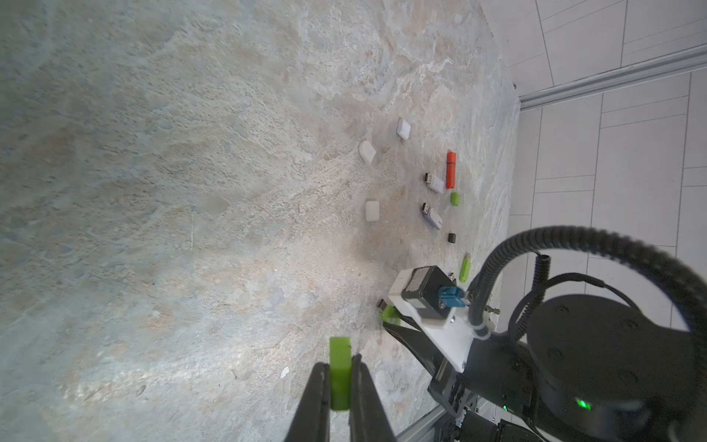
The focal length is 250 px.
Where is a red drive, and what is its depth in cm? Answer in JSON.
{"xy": [450, 154], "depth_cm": 40.0}
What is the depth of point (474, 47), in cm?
45.3
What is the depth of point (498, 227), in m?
0.634
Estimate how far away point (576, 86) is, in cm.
63.2
